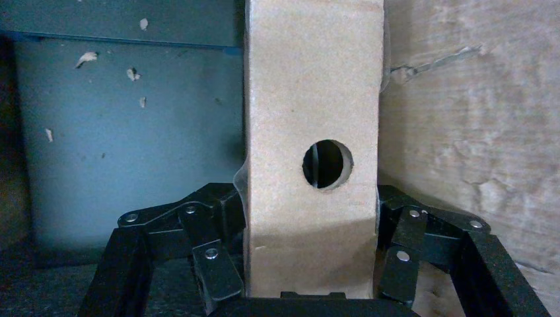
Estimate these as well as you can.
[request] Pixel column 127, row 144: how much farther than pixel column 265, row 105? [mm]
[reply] 131 millimeters
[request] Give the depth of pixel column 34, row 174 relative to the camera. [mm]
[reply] 227 millimeters
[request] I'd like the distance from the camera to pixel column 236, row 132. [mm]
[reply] 255 millimeters
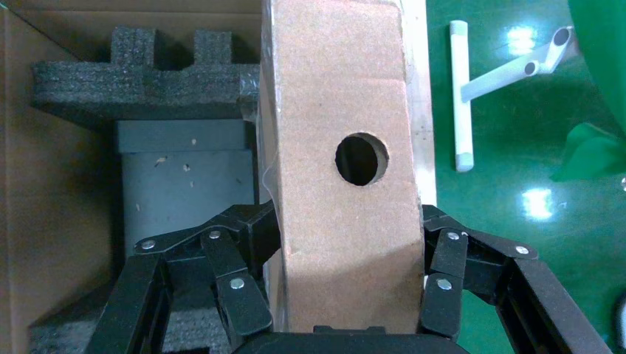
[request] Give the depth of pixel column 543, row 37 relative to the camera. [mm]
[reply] 1258 millimeters
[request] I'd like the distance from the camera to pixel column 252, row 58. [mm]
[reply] 420 millimeters
